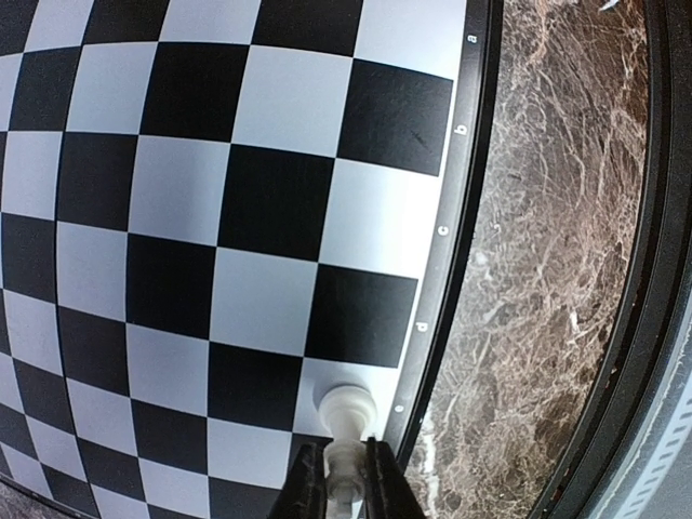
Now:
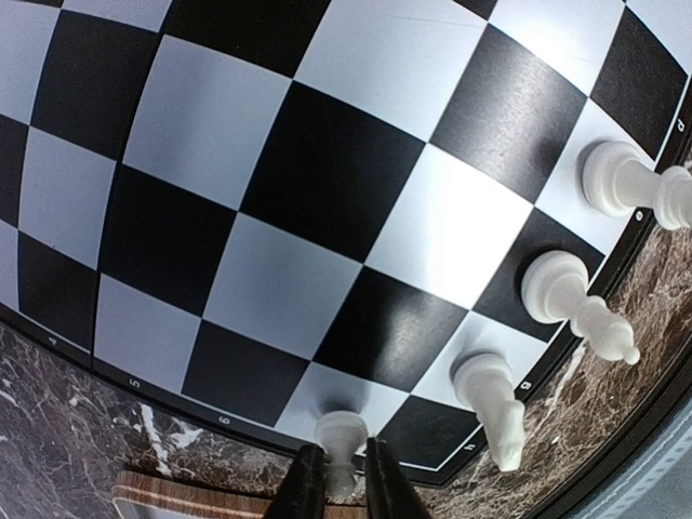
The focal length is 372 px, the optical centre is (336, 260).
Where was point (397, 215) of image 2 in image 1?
[211, 452]
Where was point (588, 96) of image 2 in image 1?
[304, 356]
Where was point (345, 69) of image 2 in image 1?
[150, 389]
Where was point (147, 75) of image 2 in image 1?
[69, 396]
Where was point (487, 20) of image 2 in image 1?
[208, 338]
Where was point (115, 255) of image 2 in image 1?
[93, 475]
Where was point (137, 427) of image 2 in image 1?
out of view
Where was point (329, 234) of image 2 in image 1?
[183, 463]
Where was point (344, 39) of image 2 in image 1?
[142, 373]
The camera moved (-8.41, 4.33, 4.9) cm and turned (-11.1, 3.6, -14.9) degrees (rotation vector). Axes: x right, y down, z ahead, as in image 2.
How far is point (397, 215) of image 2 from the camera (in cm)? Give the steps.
Same point in image 1: (211, 452)
Lens distortion: too large to triangulate
Depth ≈ 8.2 cm
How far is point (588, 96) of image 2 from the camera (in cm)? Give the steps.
Same point in image 1: (304, 356)
Lens distortion: too large to triangulate
Depth ≈ 7.0 cm
